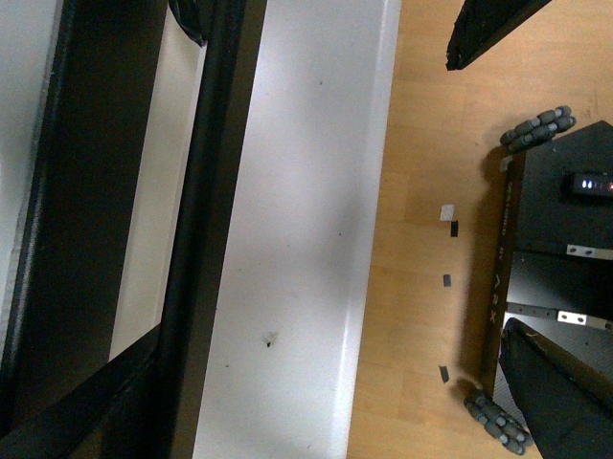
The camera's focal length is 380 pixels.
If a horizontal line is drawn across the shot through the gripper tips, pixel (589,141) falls above it.
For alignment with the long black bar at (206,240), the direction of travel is left.
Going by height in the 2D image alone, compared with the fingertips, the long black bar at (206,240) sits higher.
